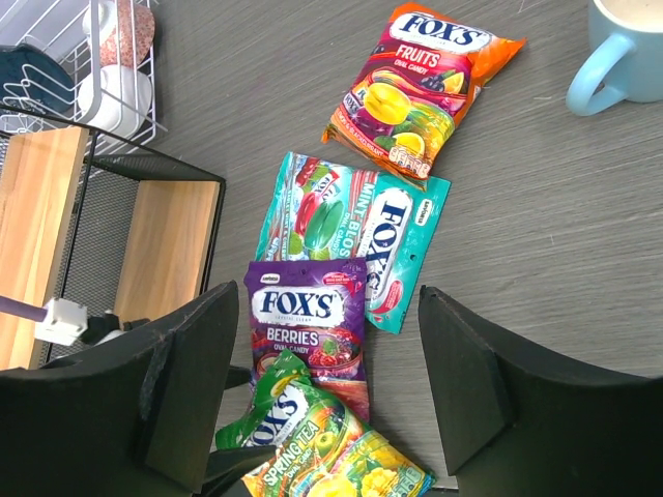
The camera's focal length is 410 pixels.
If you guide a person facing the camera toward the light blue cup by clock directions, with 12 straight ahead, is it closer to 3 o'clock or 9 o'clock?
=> 9 o'clock
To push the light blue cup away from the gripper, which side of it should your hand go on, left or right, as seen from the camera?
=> left
